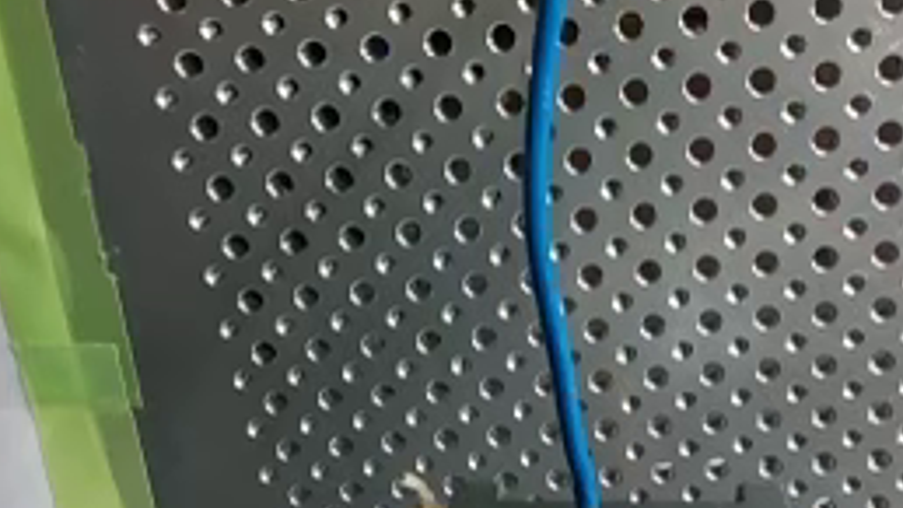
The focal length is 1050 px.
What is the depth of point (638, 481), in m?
0.402
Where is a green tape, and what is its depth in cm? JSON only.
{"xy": [47, 204], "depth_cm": 36.0}
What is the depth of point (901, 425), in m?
0.388
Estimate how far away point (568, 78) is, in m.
0.336
